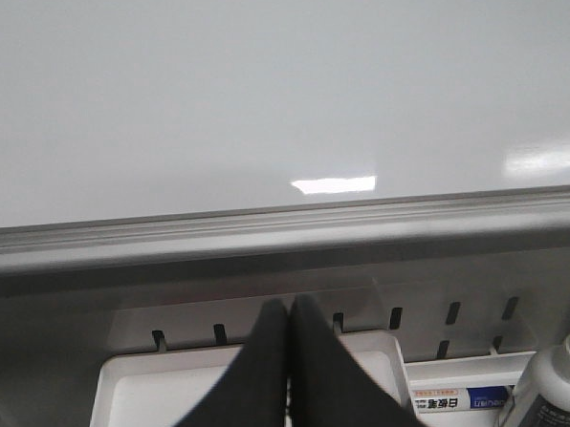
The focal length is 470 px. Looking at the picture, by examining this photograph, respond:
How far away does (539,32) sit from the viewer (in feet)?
0.71

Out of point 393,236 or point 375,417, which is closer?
point 375,417

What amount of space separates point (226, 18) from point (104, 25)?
0.05m

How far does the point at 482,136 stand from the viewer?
0.703ft

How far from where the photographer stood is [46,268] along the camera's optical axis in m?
0.21

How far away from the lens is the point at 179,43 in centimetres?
20.8

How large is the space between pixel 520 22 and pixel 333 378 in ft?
0.68

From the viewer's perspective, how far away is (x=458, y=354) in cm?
35.9

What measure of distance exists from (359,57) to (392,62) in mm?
15

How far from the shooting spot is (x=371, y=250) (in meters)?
0.22

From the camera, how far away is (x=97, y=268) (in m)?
0.21

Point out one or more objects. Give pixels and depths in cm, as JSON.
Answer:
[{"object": "white tray", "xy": [163, 394], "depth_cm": 31.8}]

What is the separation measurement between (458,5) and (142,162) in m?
0.16

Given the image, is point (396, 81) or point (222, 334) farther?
point (222, 334)

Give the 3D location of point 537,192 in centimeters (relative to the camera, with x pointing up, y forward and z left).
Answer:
(1.0, 21.4, -11.5)

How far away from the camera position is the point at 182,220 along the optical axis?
211mm

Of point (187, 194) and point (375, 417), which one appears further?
point (187, 194)

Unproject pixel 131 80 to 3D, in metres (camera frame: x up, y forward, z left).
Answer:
(0.059, 0.207, 0.068)
